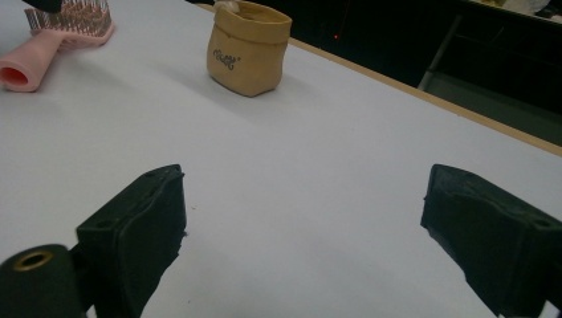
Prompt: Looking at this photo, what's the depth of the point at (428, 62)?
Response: approx. 148.5 centimetres

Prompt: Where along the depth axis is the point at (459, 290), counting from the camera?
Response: approx. 16.8 centimetres

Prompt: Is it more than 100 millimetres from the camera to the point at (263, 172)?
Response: yes

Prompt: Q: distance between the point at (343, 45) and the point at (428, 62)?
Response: approx. 54.0 centimetres

